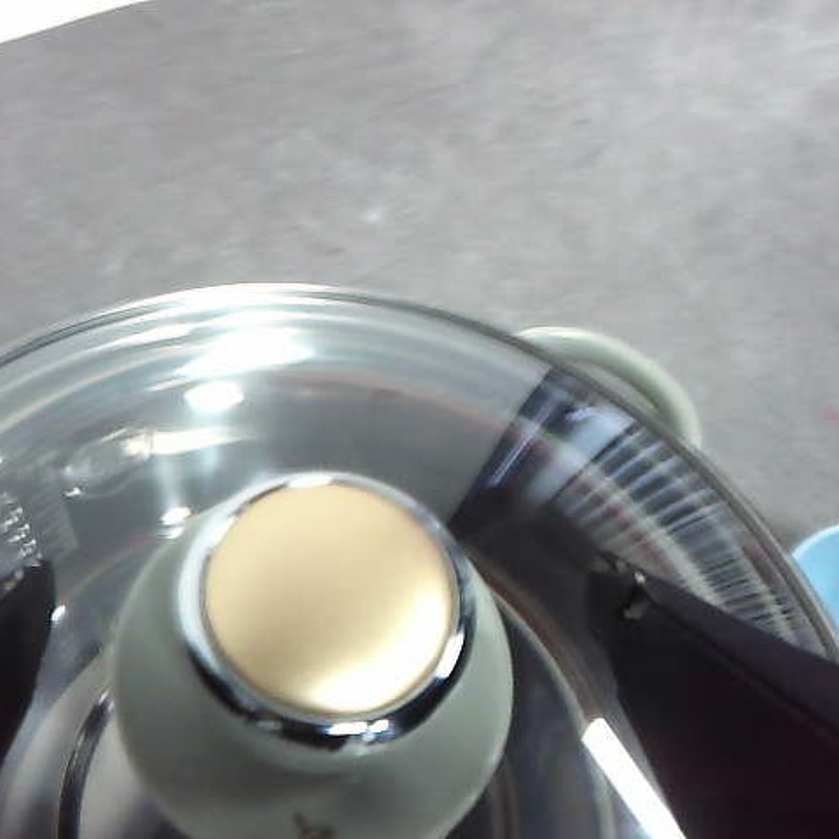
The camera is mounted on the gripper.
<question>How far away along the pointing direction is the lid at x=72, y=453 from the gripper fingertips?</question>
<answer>~8.3 centimeters</answer>
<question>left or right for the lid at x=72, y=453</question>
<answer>Left</answer>
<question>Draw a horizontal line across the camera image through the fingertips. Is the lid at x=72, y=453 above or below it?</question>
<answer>Above</answer>
